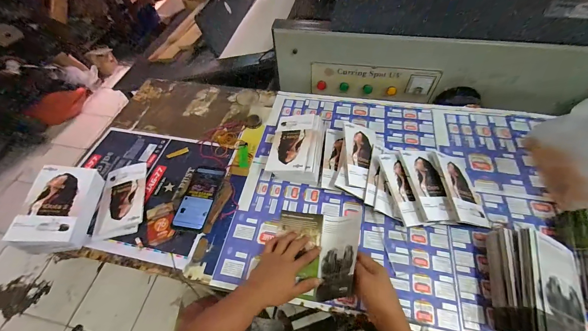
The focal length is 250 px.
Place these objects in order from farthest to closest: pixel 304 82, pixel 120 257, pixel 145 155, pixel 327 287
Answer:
1. pixel 304 82
2. pixel 145 155
3. pixel 120 257
4. pixel 327 287

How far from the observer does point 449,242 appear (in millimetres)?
534

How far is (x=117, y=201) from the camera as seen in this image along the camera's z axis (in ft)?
1.957

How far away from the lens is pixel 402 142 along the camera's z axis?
0.688m

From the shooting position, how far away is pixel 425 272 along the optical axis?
49.7 centimetres

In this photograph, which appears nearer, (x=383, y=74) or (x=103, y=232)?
(x=103, y=232)

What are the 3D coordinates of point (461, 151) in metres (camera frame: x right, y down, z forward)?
(0.446, -0.038, 0.659)

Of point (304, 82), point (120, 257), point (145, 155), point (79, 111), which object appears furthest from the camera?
point (79, 111)

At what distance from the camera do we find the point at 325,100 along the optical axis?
0.797 metres

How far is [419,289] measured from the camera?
0.485 metres

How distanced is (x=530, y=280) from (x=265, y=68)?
93.9 centimetres

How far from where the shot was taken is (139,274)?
1220 millimetres

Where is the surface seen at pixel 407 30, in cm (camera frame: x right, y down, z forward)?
(42.7, -51.1, 93.5)

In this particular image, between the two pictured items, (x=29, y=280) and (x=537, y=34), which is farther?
(x=29, y=280)

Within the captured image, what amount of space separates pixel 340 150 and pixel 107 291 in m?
1.329

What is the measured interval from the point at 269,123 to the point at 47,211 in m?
0.551

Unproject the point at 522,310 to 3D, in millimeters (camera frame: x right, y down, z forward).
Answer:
(378, 240, 410)

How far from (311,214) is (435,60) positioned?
58.0 centimetres

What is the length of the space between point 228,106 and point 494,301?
80.2 centimetres

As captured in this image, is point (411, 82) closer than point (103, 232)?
No

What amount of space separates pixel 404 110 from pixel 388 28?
1.310 ft

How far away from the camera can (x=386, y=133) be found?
2.314 ft

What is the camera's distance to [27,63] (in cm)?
160.4
